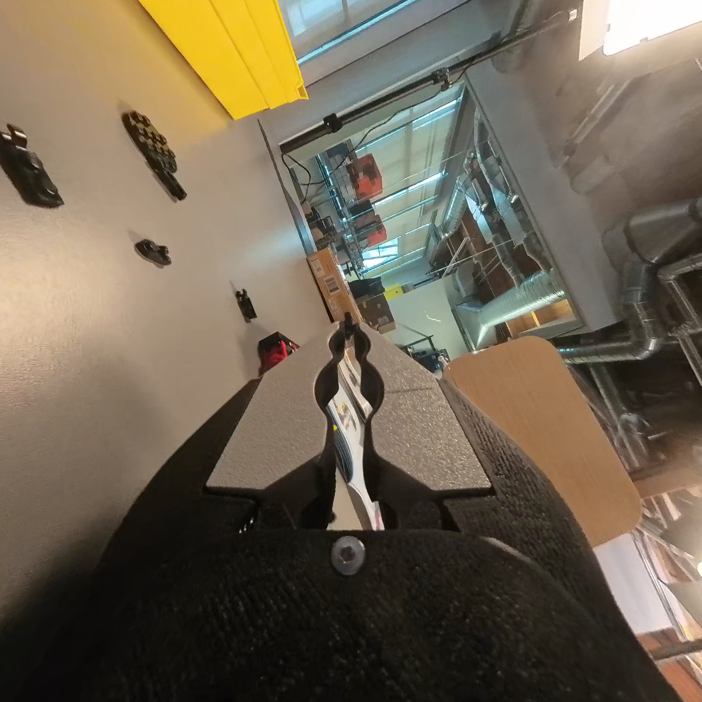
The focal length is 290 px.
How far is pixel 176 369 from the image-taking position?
0.412 ft

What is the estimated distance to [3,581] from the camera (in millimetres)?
59

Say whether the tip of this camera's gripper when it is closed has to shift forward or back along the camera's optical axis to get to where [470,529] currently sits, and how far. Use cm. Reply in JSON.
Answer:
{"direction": "back", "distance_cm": 9.6}

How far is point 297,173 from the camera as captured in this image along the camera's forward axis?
3.702 m

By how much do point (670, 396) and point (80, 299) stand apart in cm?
405.4

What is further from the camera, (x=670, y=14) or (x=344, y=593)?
(x=670, y=14)

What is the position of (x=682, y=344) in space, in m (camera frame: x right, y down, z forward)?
(2.570, -0.053, 2.286)

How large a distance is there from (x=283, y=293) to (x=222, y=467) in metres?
0.272

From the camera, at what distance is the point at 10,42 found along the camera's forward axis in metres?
0.107

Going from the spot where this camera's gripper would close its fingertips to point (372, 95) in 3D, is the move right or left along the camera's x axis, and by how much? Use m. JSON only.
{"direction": "right", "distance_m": 0.207}

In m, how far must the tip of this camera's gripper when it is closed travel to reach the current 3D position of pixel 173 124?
0.205

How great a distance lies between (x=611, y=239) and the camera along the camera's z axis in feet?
8.142

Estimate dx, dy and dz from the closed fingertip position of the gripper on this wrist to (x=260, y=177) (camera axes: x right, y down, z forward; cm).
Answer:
(-13.0, -23.9, 27.4)

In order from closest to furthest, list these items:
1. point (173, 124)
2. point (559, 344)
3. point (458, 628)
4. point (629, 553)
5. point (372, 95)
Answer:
point (458, 628)
point (173, 124)
point (372, 95)
point (559, 344)
point (629, 553)

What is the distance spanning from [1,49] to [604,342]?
3603 millimetres

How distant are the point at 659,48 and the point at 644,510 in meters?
3.880

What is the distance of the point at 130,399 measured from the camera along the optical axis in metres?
0.100

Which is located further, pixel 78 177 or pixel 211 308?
pixel 211 308

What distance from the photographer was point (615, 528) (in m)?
0.461

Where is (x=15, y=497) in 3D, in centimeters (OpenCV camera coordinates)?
(-7.4, 3.2, 6.5)

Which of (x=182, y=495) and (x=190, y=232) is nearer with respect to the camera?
(x=182, y=495)

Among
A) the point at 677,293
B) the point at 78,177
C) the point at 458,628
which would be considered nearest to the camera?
the point at 458,628

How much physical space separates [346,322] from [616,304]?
3333 millimetres

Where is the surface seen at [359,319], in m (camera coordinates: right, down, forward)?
(0.015, -0.058, 0.549)

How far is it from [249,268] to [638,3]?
1.095 m

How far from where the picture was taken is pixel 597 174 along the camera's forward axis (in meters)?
2.383

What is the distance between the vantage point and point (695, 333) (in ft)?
7.068
